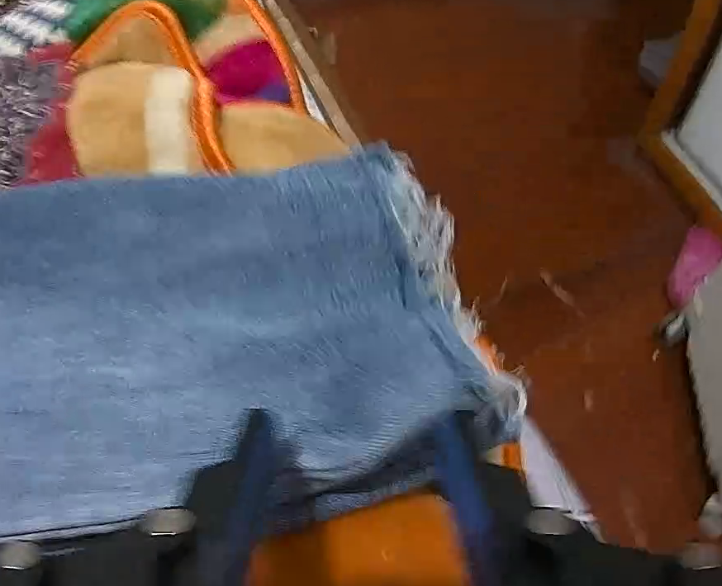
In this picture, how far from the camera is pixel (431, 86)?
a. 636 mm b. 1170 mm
b. 1170 mm
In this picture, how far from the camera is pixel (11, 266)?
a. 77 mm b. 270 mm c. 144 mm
c. 144 mm
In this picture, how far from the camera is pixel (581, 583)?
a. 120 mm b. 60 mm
b. 60 mm
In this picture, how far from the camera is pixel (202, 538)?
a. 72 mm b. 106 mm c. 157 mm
a. 72 mm
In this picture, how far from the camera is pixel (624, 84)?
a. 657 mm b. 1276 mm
b. 1276 mm
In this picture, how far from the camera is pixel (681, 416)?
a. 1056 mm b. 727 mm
b. 727 mm
